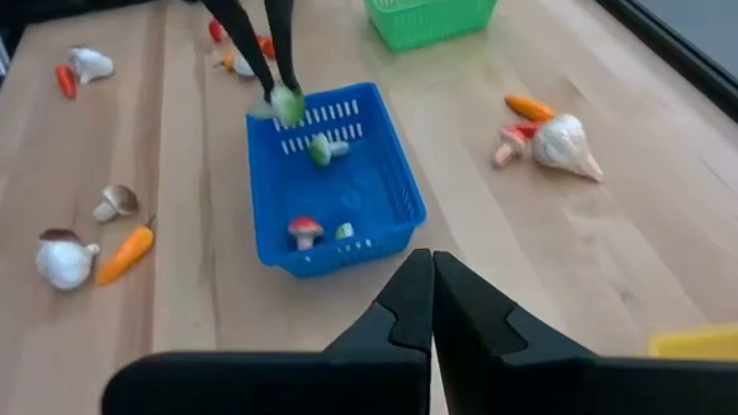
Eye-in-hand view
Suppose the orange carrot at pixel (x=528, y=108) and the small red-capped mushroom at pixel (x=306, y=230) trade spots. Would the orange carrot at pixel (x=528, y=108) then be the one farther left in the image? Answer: yes
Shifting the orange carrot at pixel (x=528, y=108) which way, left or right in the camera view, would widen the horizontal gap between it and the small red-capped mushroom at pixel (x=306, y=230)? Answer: right
